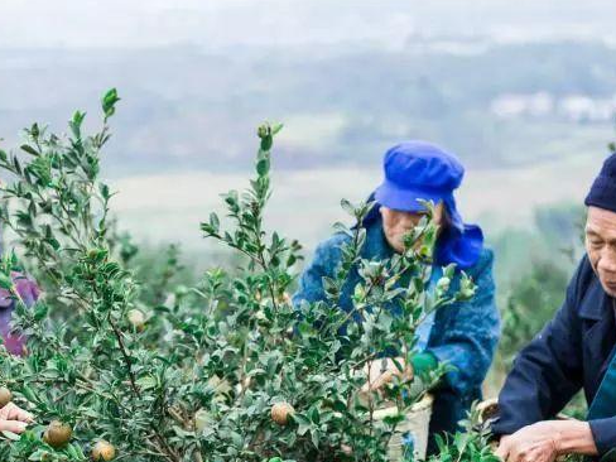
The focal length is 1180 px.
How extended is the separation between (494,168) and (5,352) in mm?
12158

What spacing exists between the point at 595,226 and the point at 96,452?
1201mm

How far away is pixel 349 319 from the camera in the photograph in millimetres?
2584

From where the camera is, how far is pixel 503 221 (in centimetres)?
1305

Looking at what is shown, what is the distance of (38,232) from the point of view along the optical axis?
95.0 inches

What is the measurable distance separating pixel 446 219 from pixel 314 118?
1139 centimetres

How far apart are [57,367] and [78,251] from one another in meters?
0.24

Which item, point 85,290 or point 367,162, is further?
point 367,162

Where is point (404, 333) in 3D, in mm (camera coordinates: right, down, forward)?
(186, 201, 2328)

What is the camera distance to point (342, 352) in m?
2.47

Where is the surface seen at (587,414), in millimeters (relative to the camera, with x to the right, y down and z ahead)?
(636, 423, 2783)

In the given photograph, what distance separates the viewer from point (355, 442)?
234 centimetres

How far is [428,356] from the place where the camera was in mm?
2838

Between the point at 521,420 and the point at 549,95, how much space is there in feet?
42.2

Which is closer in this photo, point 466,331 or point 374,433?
point 374,433

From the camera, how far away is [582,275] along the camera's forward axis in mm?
2878

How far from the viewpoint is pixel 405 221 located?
128 inches

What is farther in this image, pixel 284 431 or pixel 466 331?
pixel 466 331

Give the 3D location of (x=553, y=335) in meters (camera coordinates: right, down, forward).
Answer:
(0.59, 0.25, 2.93)

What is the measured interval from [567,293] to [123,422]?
1251 millimetres

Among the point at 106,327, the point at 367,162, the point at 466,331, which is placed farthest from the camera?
the point at 367,162

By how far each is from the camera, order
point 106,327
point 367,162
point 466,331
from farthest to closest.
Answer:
point 367,162, point 466,331, point 106,327

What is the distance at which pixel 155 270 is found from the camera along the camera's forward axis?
650 cm
